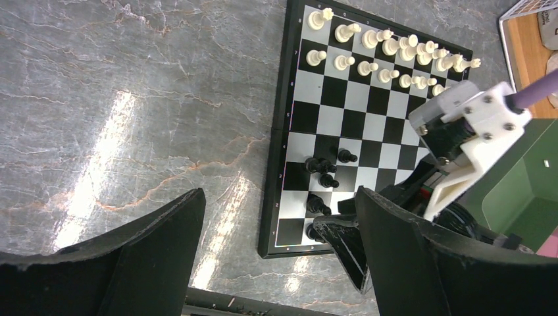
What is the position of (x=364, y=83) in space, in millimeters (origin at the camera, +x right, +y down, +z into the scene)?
(94, -87, 329)

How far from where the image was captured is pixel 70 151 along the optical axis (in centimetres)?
24.1

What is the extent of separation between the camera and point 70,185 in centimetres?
24.4

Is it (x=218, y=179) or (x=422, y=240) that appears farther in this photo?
(x=218, y=179)

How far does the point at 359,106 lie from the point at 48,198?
317mm

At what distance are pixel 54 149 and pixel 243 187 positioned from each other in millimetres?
169

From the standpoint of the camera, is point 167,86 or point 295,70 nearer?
point 167,86

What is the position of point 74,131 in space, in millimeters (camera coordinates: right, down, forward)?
(-178, -23, 240)

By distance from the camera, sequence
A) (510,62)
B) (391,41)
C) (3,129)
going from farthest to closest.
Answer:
(510,62)
(391,41)
(3,129)

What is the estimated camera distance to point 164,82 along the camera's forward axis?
0.262 m

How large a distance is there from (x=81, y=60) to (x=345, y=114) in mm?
257

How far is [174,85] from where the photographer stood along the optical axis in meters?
0.265

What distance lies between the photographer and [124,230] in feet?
0.296

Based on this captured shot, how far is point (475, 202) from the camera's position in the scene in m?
0.390

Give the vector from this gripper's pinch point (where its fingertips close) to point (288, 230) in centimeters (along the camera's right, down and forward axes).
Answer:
(0.7, 6.2, 16.9)

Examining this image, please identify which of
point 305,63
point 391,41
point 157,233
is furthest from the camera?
point 391,41

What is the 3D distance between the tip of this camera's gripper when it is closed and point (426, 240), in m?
0.081

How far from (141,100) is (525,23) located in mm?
558

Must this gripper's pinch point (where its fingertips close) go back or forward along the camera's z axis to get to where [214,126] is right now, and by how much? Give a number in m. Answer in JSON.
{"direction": "forward", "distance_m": 0.136}

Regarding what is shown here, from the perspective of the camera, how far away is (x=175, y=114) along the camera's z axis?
0.269 metres

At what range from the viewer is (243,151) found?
11.88 inches

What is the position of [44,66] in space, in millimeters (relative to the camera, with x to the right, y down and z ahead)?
(-192, -74, 225)

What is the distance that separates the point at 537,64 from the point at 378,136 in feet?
1.145

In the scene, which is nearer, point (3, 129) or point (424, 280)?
point (424, 280)

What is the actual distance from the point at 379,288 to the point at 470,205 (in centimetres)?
35.7

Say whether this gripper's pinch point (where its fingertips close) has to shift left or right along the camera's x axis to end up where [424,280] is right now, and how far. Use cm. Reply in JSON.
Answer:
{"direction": "right", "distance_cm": 4.1}

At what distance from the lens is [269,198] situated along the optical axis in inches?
12.07
